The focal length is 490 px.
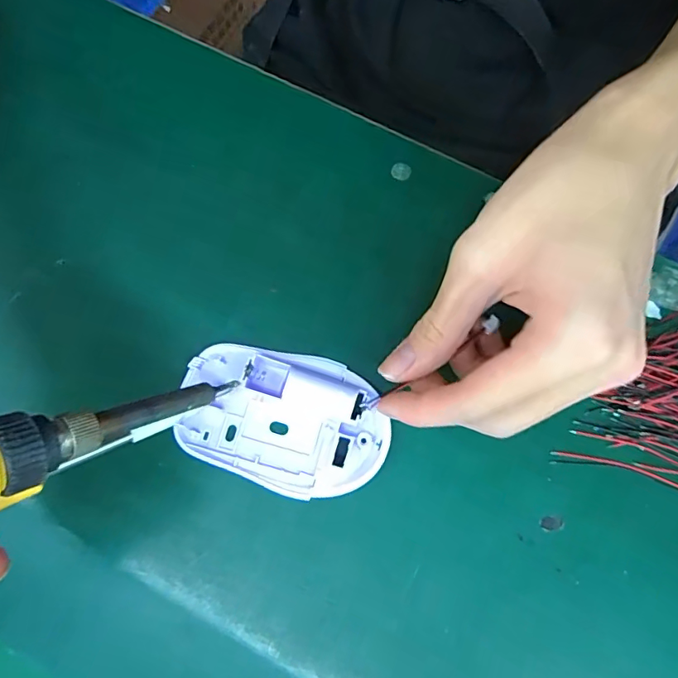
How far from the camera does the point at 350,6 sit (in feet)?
1.112

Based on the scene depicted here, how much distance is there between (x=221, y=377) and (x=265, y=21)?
0.281 m

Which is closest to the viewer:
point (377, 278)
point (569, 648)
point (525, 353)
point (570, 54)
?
point (525, 353)

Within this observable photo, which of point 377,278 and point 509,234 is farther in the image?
point 377,278

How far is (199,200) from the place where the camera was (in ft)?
0.890

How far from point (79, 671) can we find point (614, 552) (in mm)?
230

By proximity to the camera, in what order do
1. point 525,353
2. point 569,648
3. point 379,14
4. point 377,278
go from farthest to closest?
point 379,14 → point 377,278 → point 569,648 → point 525,353

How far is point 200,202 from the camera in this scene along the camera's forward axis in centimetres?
27.1

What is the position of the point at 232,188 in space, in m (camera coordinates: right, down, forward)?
(-0.059, -0.083, 0.272)

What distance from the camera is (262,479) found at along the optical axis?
0.219 m

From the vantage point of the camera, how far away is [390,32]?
0.332 meters

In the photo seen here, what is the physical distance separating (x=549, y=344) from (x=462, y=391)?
0.115ft

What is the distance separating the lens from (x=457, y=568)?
0.214 m

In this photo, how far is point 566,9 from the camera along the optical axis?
0.293 metres

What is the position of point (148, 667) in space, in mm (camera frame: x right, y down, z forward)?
(-78, 135, 197)

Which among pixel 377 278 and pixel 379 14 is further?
pixel 379 14

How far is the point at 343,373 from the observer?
23.2cm

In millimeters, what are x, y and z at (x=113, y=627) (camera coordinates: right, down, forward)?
(-93, 119, 198)

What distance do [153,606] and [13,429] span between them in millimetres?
124

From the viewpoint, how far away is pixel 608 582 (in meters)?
0.212

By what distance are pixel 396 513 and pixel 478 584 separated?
0.046 meters

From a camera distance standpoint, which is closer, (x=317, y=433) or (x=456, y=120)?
(x=317, y=433)

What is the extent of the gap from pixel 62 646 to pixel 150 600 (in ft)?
0.119
